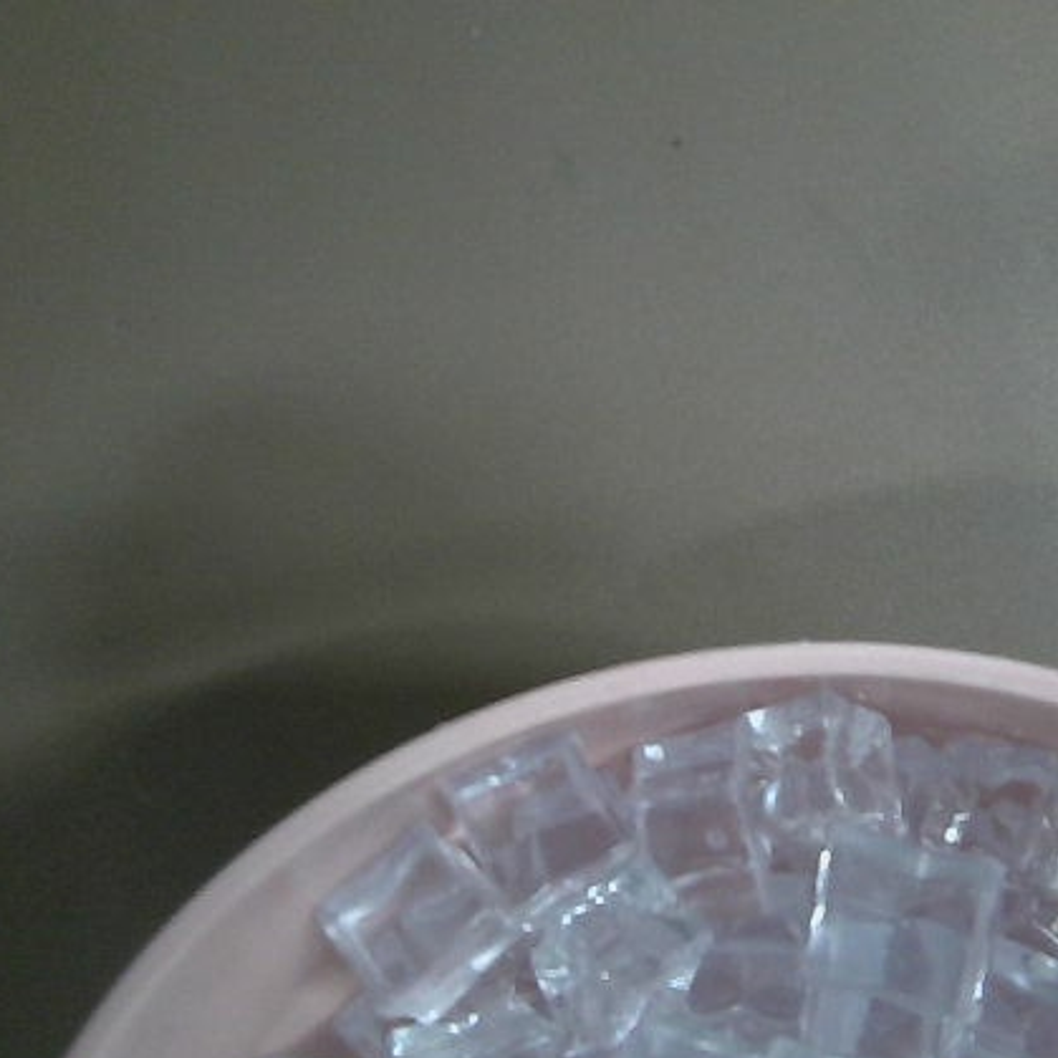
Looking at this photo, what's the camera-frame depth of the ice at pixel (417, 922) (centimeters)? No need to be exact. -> It's roughly 18 cm from the lens.
